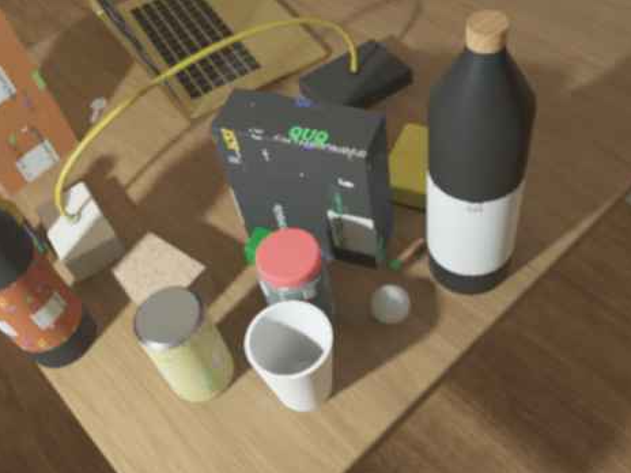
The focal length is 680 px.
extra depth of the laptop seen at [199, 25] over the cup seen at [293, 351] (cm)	37.1
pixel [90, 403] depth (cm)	70.6
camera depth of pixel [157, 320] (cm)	60.9
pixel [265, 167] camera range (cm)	67.9
